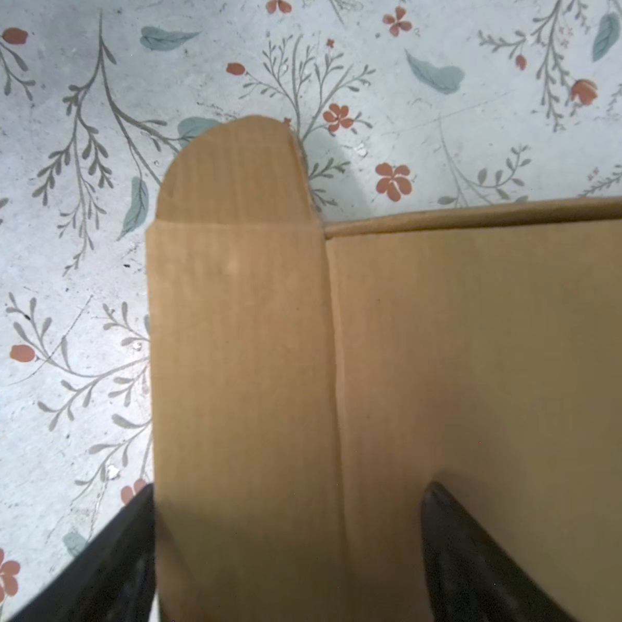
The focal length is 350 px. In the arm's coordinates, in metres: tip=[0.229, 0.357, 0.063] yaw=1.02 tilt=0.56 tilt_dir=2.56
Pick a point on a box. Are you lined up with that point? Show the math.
Box: at (390, 344)
Where the gripper would land: (299, 504)
Error right in the image ≈ 0.026 m
Error up in the image ≈ 0.040 m
Image right, in the arm's axes = (cos(yaw), sin(yaw)) = (cos(1.02), sin(1.02)) = (0.523, 0.852)
Image up, in the arm's axes = (-sin(yaw), cos(yaw)) = (-0.852, 0.523)
Move = error right * image right + error up * image up = 0.026 * (0.523, 0.852) + 0.040 * (-0.852, 0.523) = (-0.020, 0.043) m
Goal = tip + move = (0.229, 0.357) + (-0.020, 0.043) = (0.209, 0.400) m
Length of the move = sqrt((-0.020)^2 + 0.043^2) = 0.047 m
Lined up (within 0.02 m)? 0.047 >= 0.02, so no
